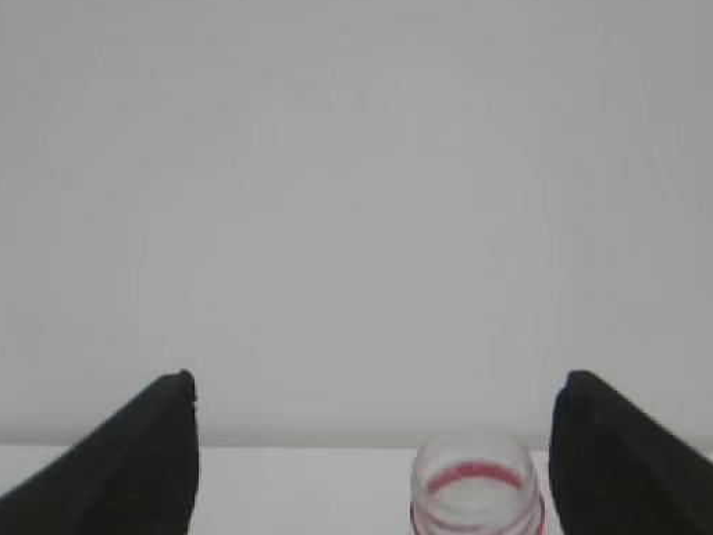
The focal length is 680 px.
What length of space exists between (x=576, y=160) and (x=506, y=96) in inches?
2.18

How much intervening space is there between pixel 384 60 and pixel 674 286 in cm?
22.4

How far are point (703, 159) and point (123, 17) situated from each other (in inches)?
13.59

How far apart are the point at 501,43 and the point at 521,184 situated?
82 millimetres

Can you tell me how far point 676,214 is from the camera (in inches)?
15.56

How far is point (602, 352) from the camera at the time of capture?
0.45 meters

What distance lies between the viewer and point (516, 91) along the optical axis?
0.38 meters

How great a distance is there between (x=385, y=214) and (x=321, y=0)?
132 millimetres

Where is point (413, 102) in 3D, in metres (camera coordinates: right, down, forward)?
(0.033, -0.097, 0.395)

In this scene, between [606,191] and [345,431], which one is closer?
[606,191]

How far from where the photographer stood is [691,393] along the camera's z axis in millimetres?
450

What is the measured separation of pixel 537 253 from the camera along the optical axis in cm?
42.4

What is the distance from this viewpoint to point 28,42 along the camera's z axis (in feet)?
1.40

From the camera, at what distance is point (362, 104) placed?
0.40 meters

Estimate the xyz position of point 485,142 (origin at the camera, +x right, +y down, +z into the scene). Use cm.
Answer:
(7.6, -7.4, 39.8)

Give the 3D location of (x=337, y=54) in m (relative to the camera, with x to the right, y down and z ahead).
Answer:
(-0.011, -0.123, 0.393)

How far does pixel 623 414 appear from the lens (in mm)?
98

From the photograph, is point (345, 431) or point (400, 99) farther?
point (345, 431)

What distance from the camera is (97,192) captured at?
46.7cm

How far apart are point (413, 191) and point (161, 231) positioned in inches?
6.97
